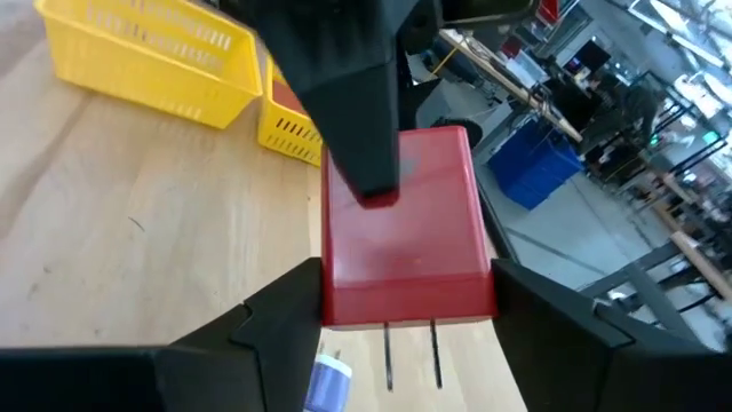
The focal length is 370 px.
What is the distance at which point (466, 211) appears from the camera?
0.322ft

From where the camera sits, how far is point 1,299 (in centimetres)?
17.7

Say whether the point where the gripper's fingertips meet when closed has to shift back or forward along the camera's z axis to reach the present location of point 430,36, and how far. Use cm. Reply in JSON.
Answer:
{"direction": "forward", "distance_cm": 5.9}

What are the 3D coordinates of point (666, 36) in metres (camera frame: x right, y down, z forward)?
(3.311, -1.911, 4.088)

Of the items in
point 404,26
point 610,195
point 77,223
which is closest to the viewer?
point 404,26

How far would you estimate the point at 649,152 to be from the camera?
4425 mm

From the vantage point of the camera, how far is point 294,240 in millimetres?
314

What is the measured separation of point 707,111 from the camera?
13.218 feet

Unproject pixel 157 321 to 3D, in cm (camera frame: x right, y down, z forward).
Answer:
(-12.1, 6.5, 21.0)

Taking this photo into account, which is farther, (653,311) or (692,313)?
(692,313)

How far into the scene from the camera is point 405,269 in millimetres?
93

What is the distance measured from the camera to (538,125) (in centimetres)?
299.8

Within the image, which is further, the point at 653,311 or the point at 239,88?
the point at 653,311

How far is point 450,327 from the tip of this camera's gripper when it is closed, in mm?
281

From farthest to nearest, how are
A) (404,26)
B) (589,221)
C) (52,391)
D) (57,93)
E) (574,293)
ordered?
1. (589,221)
2. (57,93)
3. (404,26)
4. (574,293)
5. (52,391)

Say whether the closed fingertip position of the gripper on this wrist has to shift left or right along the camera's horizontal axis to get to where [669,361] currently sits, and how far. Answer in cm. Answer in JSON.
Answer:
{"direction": "right", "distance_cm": 2.8}

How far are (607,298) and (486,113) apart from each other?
1.917m

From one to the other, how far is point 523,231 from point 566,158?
675 millimetres

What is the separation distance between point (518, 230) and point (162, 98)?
292.6cm

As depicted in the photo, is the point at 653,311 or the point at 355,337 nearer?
the point at 355,337

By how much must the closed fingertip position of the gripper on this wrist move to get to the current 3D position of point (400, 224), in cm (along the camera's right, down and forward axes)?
(-0.2, -1.4, -1.2)

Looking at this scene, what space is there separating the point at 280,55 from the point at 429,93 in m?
0.078

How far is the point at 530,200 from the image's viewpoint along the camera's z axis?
326.7 cm

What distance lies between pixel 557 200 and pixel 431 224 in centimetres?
443.1

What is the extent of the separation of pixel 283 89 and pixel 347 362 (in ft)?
0.964

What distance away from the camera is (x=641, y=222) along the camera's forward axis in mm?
4567

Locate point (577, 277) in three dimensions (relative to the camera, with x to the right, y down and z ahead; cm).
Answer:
(169.2, 56.3, 299.0)
